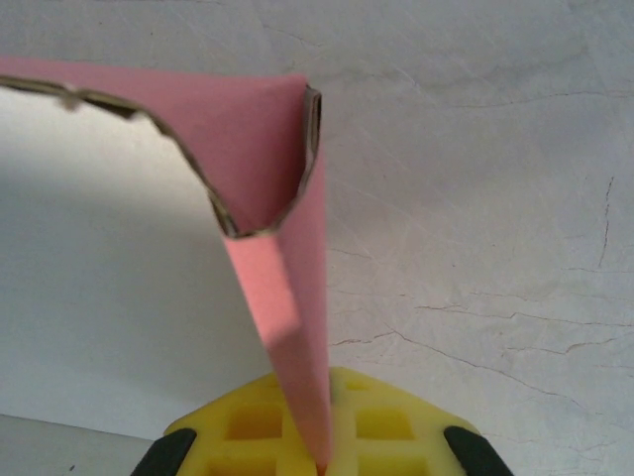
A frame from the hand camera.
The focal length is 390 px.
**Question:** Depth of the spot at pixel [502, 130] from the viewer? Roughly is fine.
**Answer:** The distance between the lens and the spot at pixel [502, 130] is 7 inches.

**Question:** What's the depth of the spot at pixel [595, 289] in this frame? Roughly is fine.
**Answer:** The spot at pixel [595, 289] lies at roughly 8 inches from the camera.

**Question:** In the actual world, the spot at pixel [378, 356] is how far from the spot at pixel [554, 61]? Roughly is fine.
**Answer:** The spot at pixel [378, 356] and the spot at pixel [554, 61] are 7 inches apart.

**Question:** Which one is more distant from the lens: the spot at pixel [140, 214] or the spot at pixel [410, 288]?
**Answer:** Checking the spot at pixel [140, 214] against the spot at pixel [410, 288], the farther from the camera turns out to be the spot at pixel [410, 288].

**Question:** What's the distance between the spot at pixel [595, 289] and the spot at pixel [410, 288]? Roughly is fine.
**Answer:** Taking depth into account, the spot at pixel [595, 289] and the spot at pixel [410, 288] are 4 inches apart.

